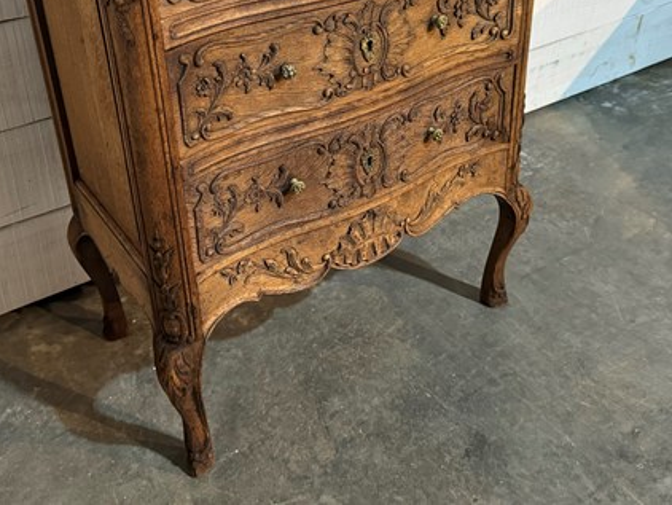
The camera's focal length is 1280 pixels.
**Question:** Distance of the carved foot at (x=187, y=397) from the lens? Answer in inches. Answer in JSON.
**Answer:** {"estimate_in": 80.5}

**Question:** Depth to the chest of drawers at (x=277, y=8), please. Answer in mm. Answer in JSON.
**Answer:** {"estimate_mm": 1876}

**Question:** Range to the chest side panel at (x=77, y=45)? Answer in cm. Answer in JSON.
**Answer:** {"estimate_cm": 200.5}

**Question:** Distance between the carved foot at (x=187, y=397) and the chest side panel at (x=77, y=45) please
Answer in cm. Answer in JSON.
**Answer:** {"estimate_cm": 58.6}

